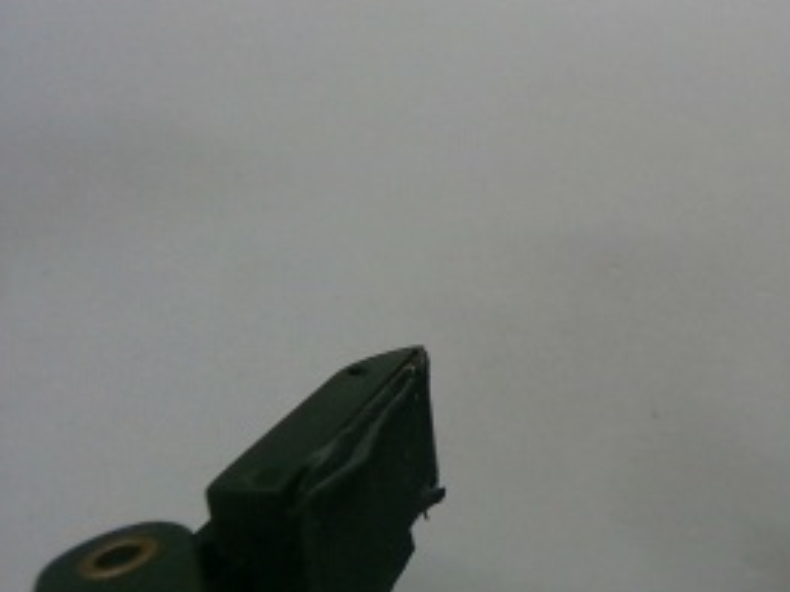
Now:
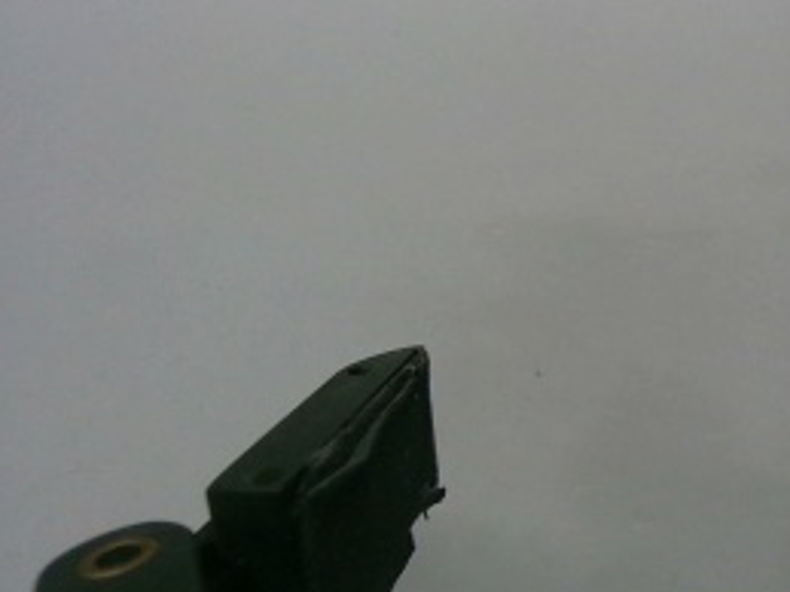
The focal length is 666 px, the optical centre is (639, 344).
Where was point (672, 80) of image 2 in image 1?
[783, 135]
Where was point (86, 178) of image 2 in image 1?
[225, 182]
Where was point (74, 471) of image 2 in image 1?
[211, 463]
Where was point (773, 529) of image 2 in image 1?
out of view
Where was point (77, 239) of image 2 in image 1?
[216, 240]
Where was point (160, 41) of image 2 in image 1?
[293, 55]
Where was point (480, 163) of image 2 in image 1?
[596, 200]
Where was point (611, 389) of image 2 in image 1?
[721, 434]
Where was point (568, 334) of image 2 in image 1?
[680, 376]
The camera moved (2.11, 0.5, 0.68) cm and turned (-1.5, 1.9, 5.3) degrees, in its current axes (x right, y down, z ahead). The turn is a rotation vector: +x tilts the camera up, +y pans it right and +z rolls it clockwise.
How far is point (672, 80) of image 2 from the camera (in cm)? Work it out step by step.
In image 1: (783, 135)
Lens distortion: small
Without the rotation = (783, 135) rotated by (1.5, -1.9, -5.3) degrees = (741, 106)
Parallax in x = 741 − 672 = 69 px
Pixels from centre = 741 − 639 = 102 px
Depth = (focal length × move right − pixels from centre × move ahead) ÷ parallax = (666 × 2.11 − 102 × 0.68) ÷ 69 = (1405.26 − 69.36) ÷ 69 = 1335.9 ÷ 69 = 19.4 cm
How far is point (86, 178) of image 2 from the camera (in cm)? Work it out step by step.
In image 1: (225, 182)
Lens distortion: small
Without the rotation = (225, 182) rotated by (1.5, -1.9, -5.3) degrees = (177, 201)
Parallax in x = 177 − 86 = 91 px
Pixels from centre = 177 − 639 = -462 px
Depth = (focal length × move right − pixels from centre × move ahead) ÷ parallax = (666 × 2.11 − (-462) × 0.68) ÷ 91 = (1405.26 − (-314.16)) ÷ 91 = 1719.42 ÷ 91 = 18.9 cm
